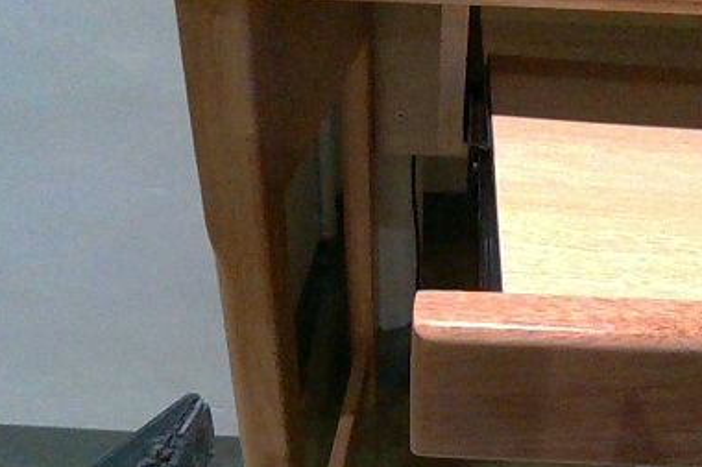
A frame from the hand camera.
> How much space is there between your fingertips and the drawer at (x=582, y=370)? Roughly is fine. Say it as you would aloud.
Four inches
